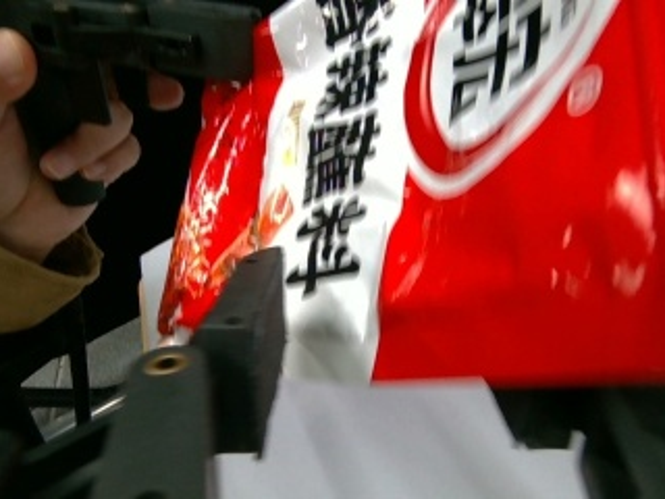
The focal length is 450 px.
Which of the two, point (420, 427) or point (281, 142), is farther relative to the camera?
point (420, 427)

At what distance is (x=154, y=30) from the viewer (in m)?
0.171

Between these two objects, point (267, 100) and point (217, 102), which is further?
point (217, 102)

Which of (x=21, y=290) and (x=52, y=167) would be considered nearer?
(x=52, y=167)

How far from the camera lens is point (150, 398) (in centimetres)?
6.4

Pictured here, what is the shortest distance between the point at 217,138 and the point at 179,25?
0.043 meters

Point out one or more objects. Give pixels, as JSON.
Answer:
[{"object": "bag", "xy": [520, 188]}]

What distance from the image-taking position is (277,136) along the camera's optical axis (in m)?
0.162

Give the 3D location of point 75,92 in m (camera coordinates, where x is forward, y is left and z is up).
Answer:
(0.195, 0.111, 0.068)

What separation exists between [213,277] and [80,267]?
6.74 inches

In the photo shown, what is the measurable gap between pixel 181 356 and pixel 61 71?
175mm

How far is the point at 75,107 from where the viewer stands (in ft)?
0.657

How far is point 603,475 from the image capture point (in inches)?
2.42

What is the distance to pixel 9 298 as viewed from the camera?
258 mm

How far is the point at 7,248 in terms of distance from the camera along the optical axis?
24.5cm

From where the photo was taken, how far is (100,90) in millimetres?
194

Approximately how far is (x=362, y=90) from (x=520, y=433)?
0.339 feet

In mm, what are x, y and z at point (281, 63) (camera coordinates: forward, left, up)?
(168, 19, 69)
